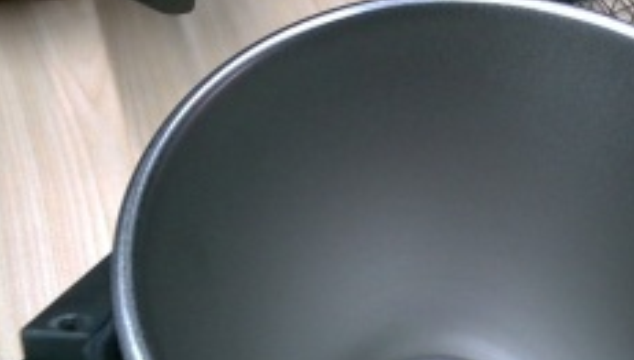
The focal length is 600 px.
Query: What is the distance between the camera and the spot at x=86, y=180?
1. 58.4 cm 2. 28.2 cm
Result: 2
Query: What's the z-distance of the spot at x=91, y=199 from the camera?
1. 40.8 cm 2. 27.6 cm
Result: 2
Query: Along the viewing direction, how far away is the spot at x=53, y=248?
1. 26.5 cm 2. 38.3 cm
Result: 1
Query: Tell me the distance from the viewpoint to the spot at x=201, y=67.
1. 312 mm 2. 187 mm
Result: 1
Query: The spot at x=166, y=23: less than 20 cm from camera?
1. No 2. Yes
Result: 1
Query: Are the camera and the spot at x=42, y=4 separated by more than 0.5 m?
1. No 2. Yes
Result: 1
